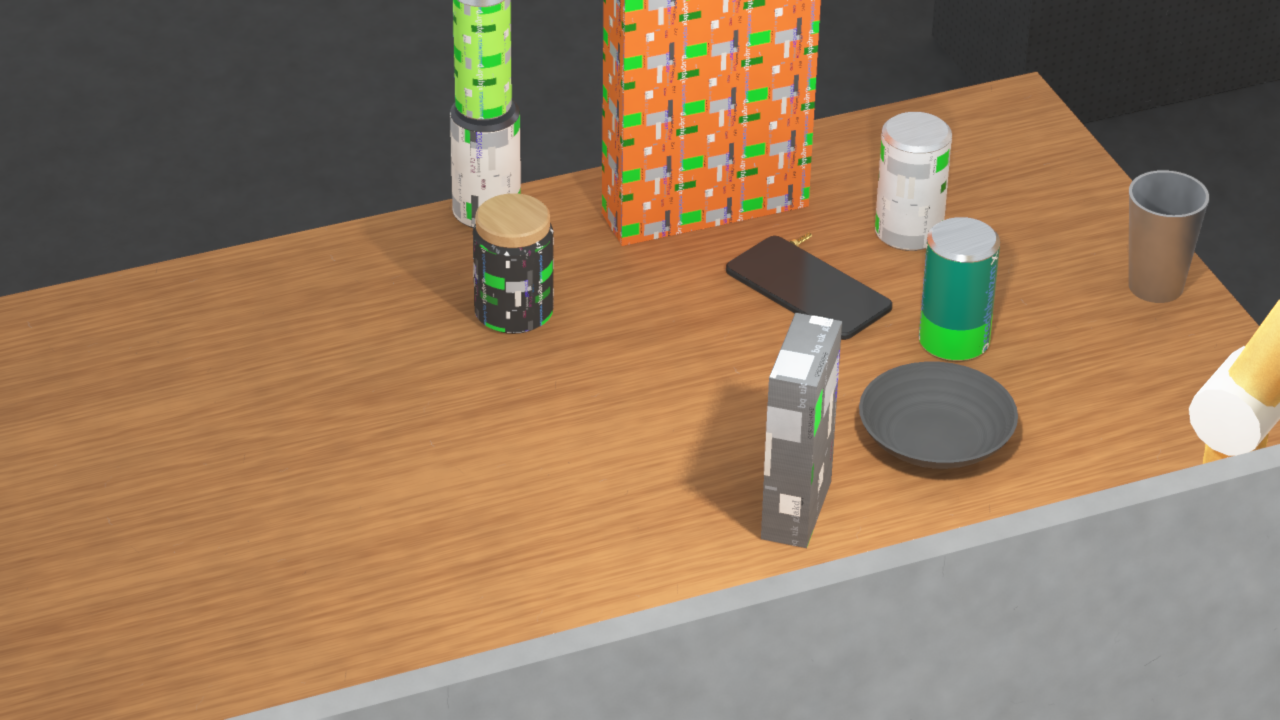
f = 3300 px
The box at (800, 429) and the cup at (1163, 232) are 0.49 metres apart.
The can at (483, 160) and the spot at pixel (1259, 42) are 2.00 metres apart.
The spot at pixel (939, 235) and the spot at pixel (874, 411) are 0.17 metres apart.
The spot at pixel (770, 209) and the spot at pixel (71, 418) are 0.71 metres apart.
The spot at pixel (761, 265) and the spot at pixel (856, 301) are 0.10 metres apart.
